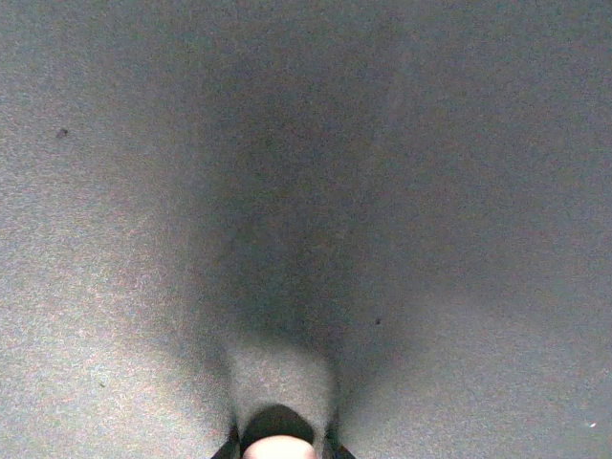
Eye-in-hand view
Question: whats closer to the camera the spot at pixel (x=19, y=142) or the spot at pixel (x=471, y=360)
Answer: The spot at pixel (x=19, y=142)

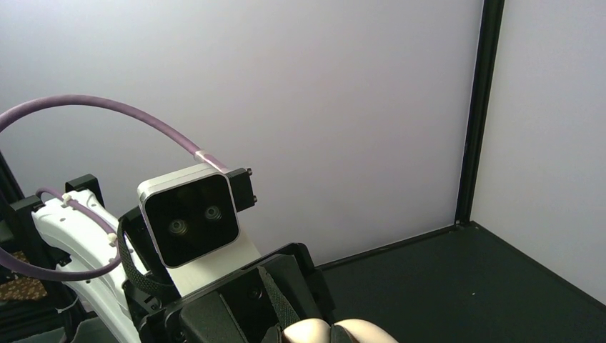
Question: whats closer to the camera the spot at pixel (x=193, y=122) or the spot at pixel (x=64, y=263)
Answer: The spot at pixel (x=64, y=263)

